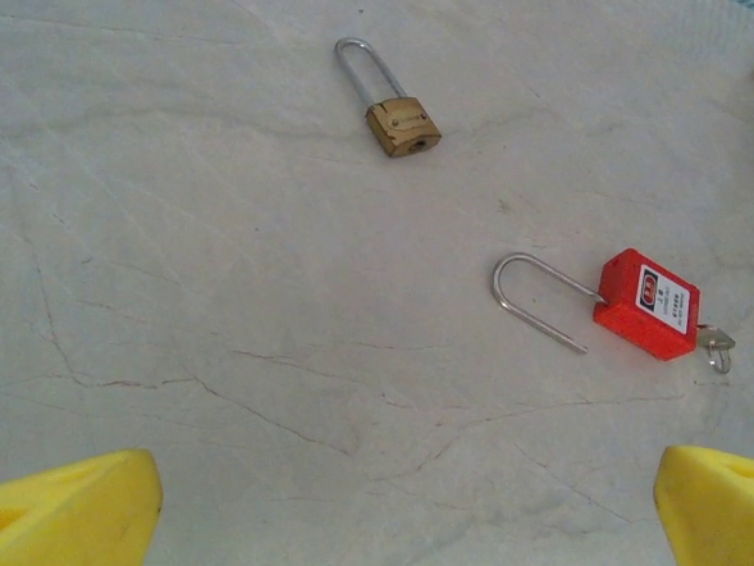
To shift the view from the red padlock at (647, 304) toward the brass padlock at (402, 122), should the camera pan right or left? left
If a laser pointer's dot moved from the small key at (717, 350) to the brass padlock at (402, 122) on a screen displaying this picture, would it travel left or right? left
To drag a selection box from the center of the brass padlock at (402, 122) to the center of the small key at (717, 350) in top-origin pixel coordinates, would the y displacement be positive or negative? positive
